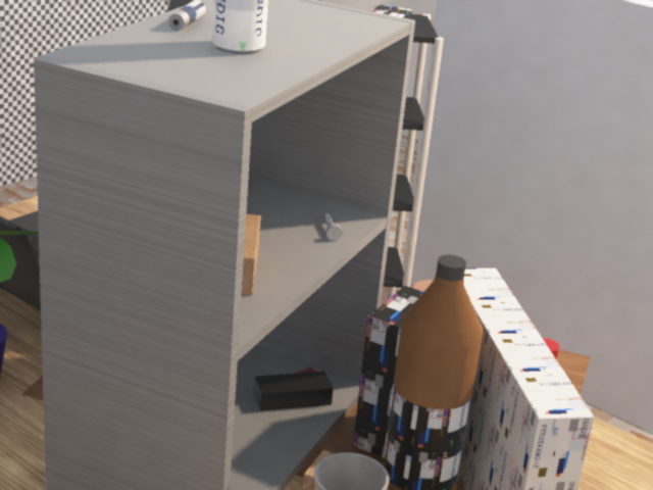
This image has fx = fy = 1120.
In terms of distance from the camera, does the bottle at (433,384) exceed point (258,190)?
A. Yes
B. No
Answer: B
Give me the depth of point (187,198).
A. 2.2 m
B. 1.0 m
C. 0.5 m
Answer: B
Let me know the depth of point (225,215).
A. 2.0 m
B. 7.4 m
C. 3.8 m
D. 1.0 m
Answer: D
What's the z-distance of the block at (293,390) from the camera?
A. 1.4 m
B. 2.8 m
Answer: A
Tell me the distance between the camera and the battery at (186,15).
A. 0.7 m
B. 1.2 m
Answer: B
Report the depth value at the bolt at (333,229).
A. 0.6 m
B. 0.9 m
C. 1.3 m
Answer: C
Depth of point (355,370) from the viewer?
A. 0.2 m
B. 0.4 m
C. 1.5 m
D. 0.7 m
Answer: C
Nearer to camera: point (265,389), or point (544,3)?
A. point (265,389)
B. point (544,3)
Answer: A
